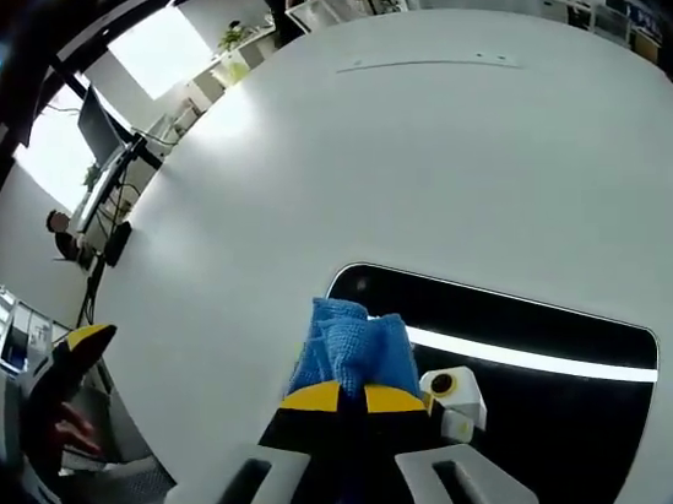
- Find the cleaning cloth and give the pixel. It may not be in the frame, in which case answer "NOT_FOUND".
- (354, 343)
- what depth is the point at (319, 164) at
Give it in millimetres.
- 234 mm.
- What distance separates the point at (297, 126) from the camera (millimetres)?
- 288 mm.
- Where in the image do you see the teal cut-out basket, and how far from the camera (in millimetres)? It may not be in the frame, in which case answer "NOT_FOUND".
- NOT_FOUND
